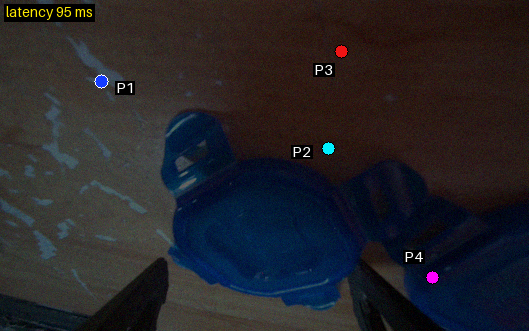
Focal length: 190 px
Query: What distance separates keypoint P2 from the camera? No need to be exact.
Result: It's roughly 3 inches from the lens.
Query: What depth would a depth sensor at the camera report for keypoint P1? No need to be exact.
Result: Its depth is about 3 inches.
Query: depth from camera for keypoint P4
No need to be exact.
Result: Roughly 3 inches from the viewpoint.
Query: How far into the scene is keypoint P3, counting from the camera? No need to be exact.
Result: Its depth is about 2 inches.
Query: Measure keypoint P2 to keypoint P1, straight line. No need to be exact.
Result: Looks like 4 inches.
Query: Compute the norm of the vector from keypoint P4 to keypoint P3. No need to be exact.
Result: Straight line: 4 inches.
